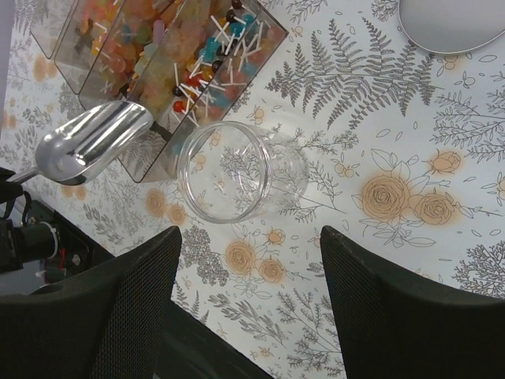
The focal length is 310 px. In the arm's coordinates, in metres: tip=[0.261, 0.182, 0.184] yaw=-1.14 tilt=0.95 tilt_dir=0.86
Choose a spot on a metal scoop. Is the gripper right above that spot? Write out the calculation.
Metal scoop: at (74, 153)
Spot straight below the gripper: (342, 207)
Offset right in the image ≈ -0.202 m
Offset up in the image ≈ 0.050 m
Image right, in the arm's axes = (cos(yaw), sin(yaw)) = (cos(-1.14), sin(-1.14)) = (0.418, -0.909)
Image up, in the arm's axes = (-sin(yaw), cos(yaw)) = (0.909, 0.418)
Move = offset right * image right + offset up * image up = -0.202 * (0.418, -0.909) + 0.050 * (0.909, 0.418) = (-0.039, 0.205) m
Goal = tip + move = (0.261, 0.182) + (-0.039, 0.205) = (0.222, 0.387) m
Length of the move = sqrt((-0.039)^2 + 0.205^2) = 0.209 m
Lined up (within 0.02 m)? 0.209 >= 0.02, so no
